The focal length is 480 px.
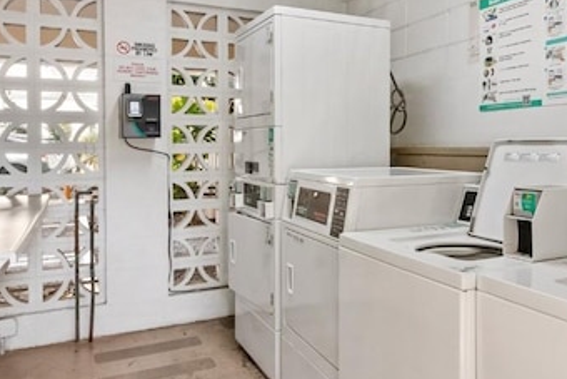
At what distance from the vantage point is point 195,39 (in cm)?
359

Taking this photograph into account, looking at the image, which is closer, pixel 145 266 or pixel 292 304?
pixel 292 304

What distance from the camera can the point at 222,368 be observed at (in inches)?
120

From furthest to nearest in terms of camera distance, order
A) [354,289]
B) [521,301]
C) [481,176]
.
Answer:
[481,176] > [354,289] > [521,301]

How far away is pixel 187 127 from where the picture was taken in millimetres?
3623

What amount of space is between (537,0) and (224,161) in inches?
94.3

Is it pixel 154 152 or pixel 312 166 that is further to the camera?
pixel 154 152

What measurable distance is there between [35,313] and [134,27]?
2021mm

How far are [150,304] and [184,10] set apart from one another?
2.15 metres

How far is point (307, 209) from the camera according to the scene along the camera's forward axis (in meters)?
2.45

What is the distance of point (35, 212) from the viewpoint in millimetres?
2436

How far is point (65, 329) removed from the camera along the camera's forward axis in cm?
348

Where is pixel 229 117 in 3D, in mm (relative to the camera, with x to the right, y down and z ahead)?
(-412, -566, 3749)

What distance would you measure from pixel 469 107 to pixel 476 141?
0.66 feet

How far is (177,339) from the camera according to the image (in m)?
3.45

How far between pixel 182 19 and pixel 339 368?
2682mm

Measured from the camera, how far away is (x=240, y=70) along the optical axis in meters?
3.17

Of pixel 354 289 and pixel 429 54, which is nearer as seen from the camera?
pixel 354 289

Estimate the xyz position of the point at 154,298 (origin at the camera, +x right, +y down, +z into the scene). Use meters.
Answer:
(-0.91, 0.75, 3.63)

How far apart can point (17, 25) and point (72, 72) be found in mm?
441

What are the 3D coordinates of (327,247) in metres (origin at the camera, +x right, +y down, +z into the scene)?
(0.20, 0.25, 2.16)

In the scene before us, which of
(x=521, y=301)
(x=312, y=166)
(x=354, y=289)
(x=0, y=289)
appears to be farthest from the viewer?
(x=0, y=289)

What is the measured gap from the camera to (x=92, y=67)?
11.1 feet
